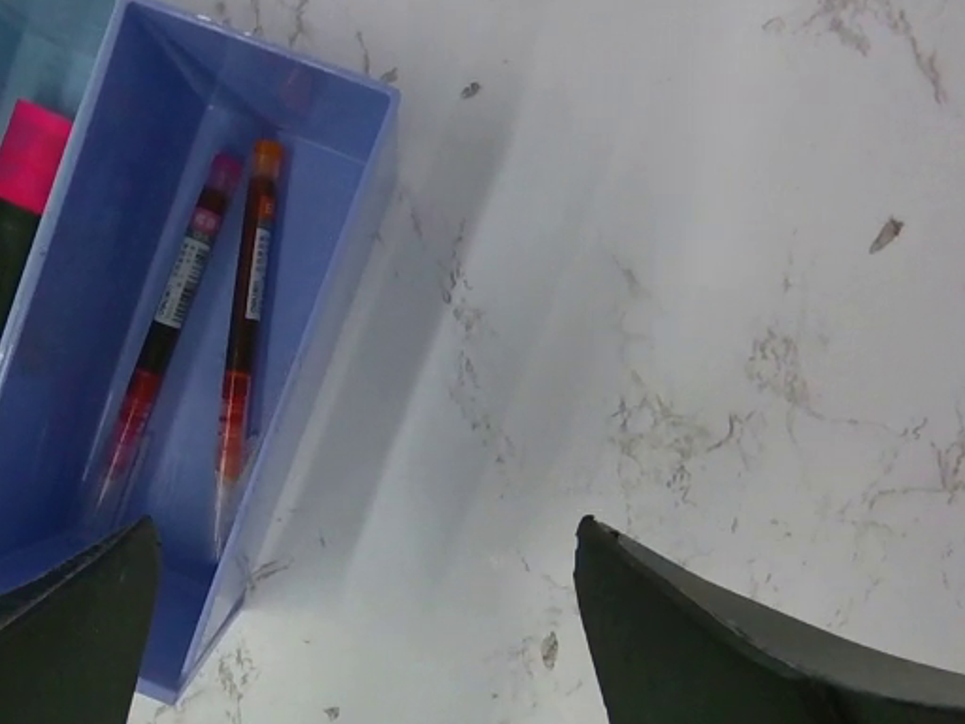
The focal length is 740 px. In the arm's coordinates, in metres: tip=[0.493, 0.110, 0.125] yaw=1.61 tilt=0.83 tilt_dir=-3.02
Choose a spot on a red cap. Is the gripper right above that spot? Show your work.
Red cap: pixel (31, 148)
Where the gripper would land: (394, 486)
Error right in the picture ≈ -0.119 m
Error up in the picture ≈ 0.114 m
Picture right, in the arm's axes = (cos(yaw), sin(yaw)) = (cos(1.61), sin(1.61)) = (-0.039, 0.999)
Picture up, in the arm's axes = (-sin(yaw), cos(yaw)) = (-0.999, -0.039)
Move = error right × picture right + error up × picture up = -0.119 × (-0.039, 0.999) + 0.114 × (-0.999, -0.039) = (-0.109, -0.123) m
New position = tip + move = (0.493, 0.110) + (-0.109, -0.123) = (0.384, -0.013) m
Length of the move = √((-0.109)² + (-0.123)²) = 0.164 m
Lined up (within 0.02 m)? 0.164 ≥ 0.02, so no
